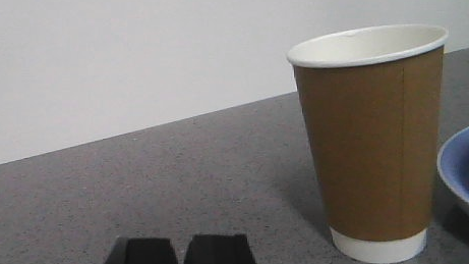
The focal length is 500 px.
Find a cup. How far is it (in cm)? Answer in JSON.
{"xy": [371, 140], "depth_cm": 27.4}
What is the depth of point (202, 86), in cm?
68.2
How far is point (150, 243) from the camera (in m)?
0.112
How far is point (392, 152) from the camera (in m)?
0.275
